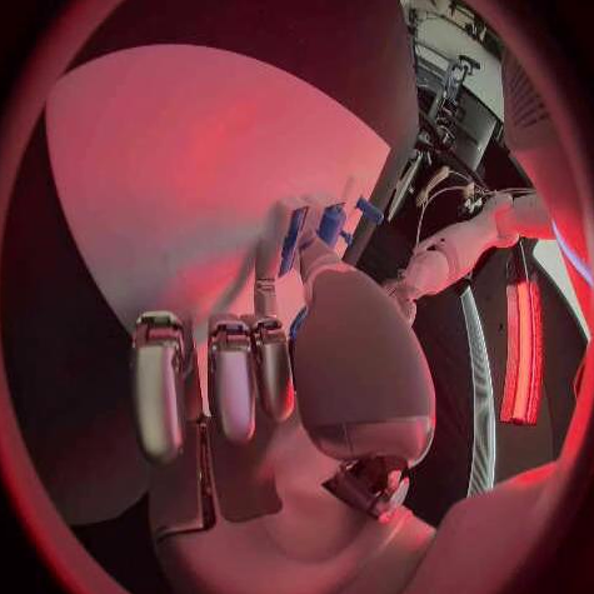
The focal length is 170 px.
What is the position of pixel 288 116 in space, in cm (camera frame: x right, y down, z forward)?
(-0.4, -8.2, 7.4)

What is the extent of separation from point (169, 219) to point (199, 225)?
0.02 metres

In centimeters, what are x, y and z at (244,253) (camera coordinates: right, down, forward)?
(-3.8, -2.5, 11.5)

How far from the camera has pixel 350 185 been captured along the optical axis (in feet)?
0.64

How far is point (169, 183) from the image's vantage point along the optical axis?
0.05m

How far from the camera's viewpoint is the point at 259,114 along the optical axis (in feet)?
0.20

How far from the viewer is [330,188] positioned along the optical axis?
0.523 feet

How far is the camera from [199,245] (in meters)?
0.08

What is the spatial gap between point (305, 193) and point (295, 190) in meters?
0.01

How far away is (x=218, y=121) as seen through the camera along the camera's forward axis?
2.04 inches

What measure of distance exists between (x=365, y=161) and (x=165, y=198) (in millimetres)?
231

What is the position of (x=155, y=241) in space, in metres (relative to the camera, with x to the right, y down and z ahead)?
(-0.065, -0.020, 0.059)

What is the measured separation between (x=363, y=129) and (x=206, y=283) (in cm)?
19.3

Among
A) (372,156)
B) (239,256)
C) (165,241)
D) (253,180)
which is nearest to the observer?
(165,241)

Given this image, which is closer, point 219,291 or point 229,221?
point 229,221

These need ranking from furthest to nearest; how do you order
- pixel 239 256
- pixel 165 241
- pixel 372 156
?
pixel 372 156
pixel 239 256
pixel 165 241

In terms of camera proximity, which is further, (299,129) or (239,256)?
(239,256)

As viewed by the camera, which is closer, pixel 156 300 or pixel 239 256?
pixel 156 300

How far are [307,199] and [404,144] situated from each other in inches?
17.39

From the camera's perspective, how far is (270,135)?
75 mm

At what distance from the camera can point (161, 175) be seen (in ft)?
0.15

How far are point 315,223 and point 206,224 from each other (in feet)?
0.28

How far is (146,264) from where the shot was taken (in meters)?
0.06
